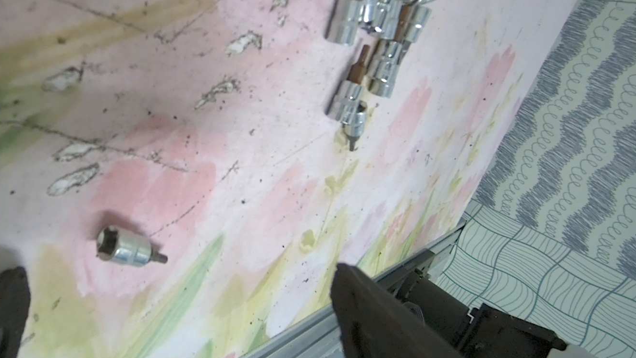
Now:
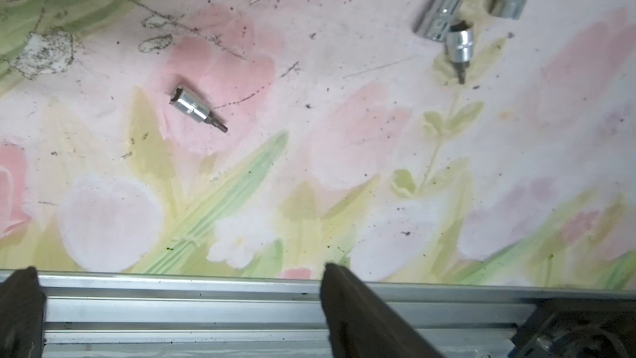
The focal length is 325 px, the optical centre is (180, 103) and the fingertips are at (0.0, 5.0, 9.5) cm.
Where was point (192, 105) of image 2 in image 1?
[133, 249]
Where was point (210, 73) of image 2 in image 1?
[147, 197]
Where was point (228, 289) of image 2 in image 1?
out of view
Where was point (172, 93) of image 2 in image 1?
[98, 237]
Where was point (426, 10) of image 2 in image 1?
[335, 94]
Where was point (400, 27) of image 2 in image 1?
[316, 110]
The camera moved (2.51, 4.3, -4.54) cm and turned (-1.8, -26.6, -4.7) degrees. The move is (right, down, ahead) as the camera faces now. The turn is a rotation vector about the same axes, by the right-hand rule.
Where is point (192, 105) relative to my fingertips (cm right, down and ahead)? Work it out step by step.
In image 1: (133, 249)
Lens distortion: small
Without the rotation = (133, 249) rotated by (1.8, 26.6, 4.7) degrees = (275, 243)
Disparity in y = 243 - 105 = 138 px
Pixels from centre = 243 - 103 = 140 px
Depth = (focal length × move down - pixels from centre × move ahead) / disparity = (325 × 4.3 - 140 × (-4.54)) / 138 = (1397.5 - (-635.6)) / 138 = 2033.1 / 138 = 14.7 cm
Right of the camera = (x - centre x) × depth / focal length = (192 - 180) × 14.7 / 325 = 0.5 cm
Down from the camera = (y - centre y) × depth / focal length = (105 - 103) × 14.7 / 325 = 0.1 cm
Offset = (right, down, depth) - fingertips = (0.5, 0.1, 14.7) - (0.0, 5.0, 9.5) = (0.5, -4.9, 5.2) cm
Would closing now pinch that exact spot? no
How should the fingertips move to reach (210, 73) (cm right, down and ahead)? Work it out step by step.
In image 1: (147, 197)
Lens distortion: small
Without the rotation = (147, 197) rotated by (1.8, 26.6, 4.7) degrees = (295, 194)
Disparity in y = 194 - 73 = 121 px
Pixels from centre = 194 - 103 = 91 px
Depth = (focal length × move down - pixels from centre × move ahead) / disparity = (325 × 4.3 - 91 × (-4.54)) / 121 = (1397.5 - (-413.14)) / 121 = 1810.64 / 121 = 15.0 cm
Right of the camera = (x - centre x) × depth / focal length = (210 - 180) × 15.0 / 325 = 1.4 cm
Down from the camera = (y - centre y) × depth / focal length = (73 - 103) × 15.0 / 325 = -1.4 cm
Offset = (right, down, depth) - fingertips = (1.4, -1.4, 15.0) - (0.0, 5.0, 9.5) = (1.4, -6.4, 5.5) cm
Would closing now pinch that exact spot? no
